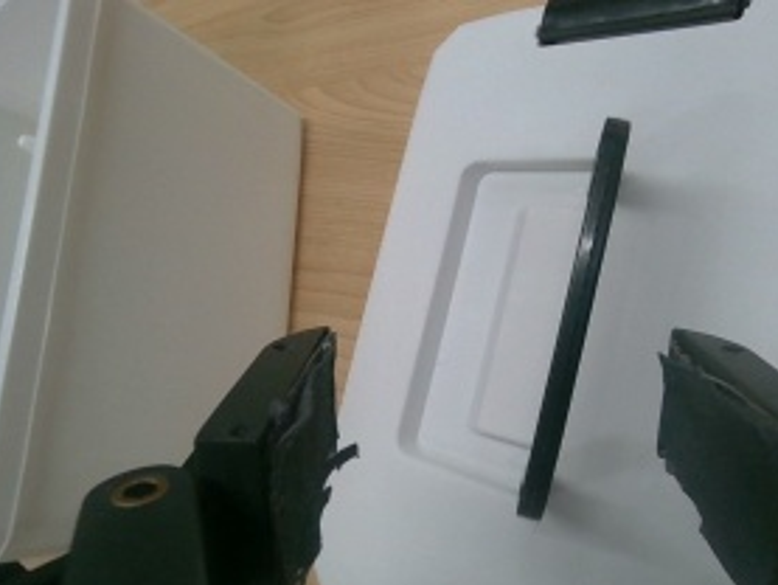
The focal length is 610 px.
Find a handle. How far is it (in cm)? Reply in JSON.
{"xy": [574, 316], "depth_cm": 15.3}
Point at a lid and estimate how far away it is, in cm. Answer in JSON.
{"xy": [762, 198], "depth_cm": 16.6}
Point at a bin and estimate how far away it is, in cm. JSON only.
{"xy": [63, 282], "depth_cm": 21.0}
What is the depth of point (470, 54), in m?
0.236
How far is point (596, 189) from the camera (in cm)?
15.4
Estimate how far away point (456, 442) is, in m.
0.213
